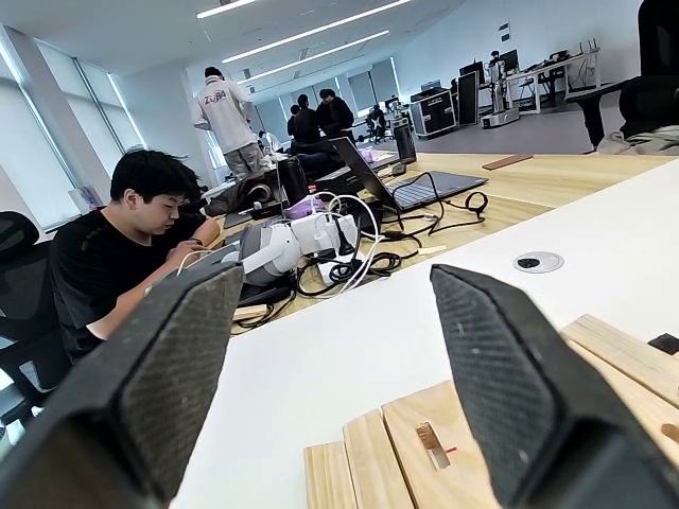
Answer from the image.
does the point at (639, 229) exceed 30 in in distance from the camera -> no
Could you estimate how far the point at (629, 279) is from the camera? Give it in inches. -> 14.3 in
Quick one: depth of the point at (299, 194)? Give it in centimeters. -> 119.3 cm
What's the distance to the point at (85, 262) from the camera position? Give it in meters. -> 0.880 m
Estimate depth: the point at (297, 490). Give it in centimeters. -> 26.5 cm
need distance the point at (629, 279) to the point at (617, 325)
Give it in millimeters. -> 87 mm
